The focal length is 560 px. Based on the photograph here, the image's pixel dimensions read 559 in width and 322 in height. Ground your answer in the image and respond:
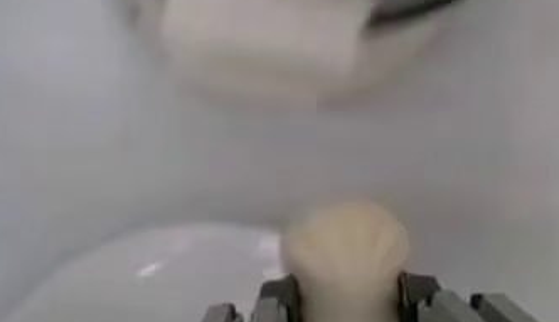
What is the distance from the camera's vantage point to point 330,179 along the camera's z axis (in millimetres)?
429

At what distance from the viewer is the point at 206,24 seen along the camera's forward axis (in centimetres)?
24.3

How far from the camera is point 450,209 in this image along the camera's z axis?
0.438 m

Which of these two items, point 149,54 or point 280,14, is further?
point 149,54

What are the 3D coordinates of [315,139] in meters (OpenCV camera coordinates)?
(0.029, -0.017, 0.435)

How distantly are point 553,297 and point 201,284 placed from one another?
0.280m

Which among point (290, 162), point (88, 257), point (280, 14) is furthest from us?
point (290, 162)

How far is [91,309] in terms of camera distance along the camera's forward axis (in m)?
0.376

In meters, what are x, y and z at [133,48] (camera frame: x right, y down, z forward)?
(-0.110, -0.086, 0.430)

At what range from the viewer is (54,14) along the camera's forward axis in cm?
42.9

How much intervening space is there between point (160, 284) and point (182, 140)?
0.105 m

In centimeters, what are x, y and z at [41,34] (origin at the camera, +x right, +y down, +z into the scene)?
(-17.6, -9.4, 42.4)

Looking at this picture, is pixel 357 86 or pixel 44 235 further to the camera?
pixel 357 86

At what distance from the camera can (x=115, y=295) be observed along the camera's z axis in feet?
1.242

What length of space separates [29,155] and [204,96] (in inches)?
5.10

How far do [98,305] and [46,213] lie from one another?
75mm

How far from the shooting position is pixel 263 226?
412mm

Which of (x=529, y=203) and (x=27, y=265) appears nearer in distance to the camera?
(x=27, y=265)

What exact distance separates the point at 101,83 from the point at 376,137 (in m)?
0.214

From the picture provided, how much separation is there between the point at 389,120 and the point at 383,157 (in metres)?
0.032

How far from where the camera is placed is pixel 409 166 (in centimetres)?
44.2

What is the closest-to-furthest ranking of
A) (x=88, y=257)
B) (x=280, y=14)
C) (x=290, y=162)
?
1. (x=280, y=14)
2. (x=88, y=257)
3. (x=290, y=162)

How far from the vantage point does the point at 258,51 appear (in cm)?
24.7
